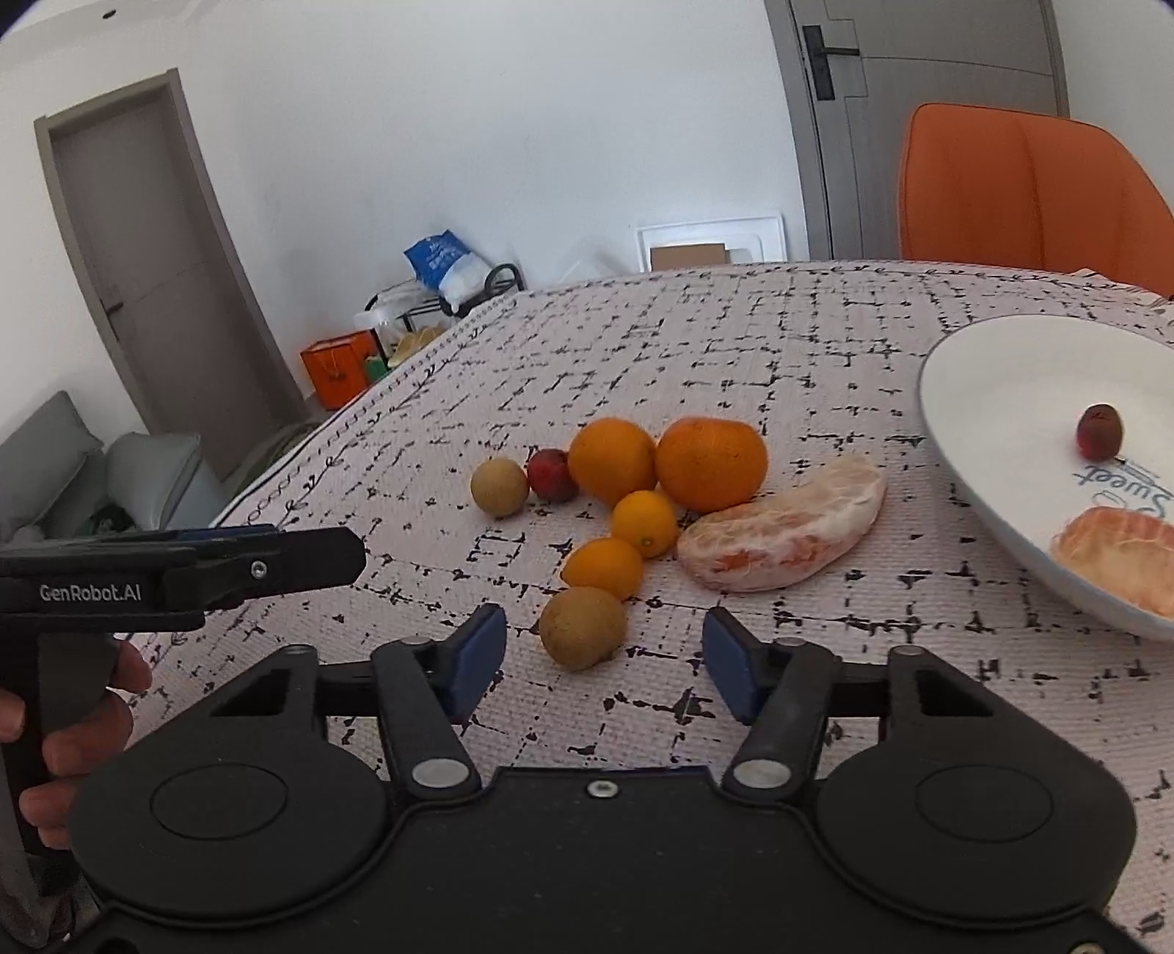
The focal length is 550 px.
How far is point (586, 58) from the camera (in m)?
1.300
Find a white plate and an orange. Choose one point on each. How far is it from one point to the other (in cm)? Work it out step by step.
White plate: at (1004, 392), depth ≈ 20.0 cm
Orange: at (711, 461), depth ≈ 19.5 cm
Difference in the image plane ≈ 15.0 cm
Depth difference = 20.0 - 19.5 = 0.5 cm
Distance = √(difference in the image plane² + depth difference²) = √(15.0² + 0.5²) = 15.0 cm
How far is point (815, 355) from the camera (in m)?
0.291
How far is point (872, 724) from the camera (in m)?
0.128
